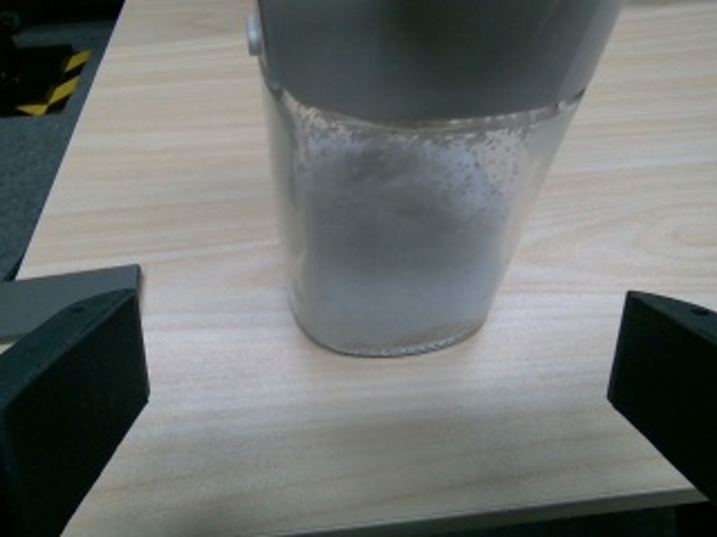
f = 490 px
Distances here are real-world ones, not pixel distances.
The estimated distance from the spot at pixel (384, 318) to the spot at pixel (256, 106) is 20.9 cm.
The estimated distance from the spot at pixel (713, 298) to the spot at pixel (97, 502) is 27.4 cm.
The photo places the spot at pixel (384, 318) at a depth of 18.6 cm.
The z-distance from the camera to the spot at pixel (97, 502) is 17.0 cm.
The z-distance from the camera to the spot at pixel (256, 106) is 32.8 cm.
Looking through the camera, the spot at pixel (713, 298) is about 23.1 cm away.
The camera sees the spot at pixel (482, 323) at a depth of 21.5 cm.
